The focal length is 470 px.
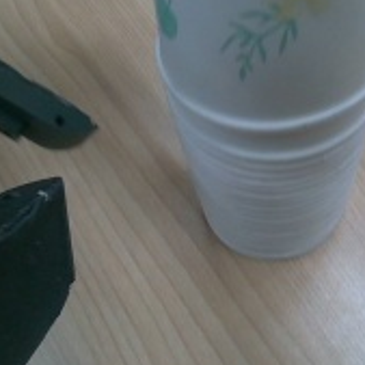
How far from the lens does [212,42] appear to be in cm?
11.0

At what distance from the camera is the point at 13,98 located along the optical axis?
5.73 inches

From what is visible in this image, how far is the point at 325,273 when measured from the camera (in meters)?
0.213

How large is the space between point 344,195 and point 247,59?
0.098 metres

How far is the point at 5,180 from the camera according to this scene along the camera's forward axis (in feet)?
0.885

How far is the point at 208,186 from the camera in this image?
0.582 ft

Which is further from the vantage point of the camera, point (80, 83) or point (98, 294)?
point (80, 83)

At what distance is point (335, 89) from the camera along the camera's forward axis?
0.386ft

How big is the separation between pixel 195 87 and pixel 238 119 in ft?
0.048

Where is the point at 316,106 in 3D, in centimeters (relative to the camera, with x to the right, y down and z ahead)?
(3.6, -2.0, 12.1)

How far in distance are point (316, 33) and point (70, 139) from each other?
0.282 feet

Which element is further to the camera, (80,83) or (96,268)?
(80,83)

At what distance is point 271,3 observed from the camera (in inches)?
3.77

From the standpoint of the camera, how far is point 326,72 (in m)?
0.112

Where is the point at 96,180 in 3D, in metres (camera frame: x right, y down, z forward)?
(-0.045, -0.001, 0.259)

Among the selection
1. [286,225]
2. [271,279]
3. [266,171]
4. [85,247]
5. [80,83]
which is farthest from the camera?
[80,83]

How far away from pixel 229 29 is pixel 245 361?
150mm

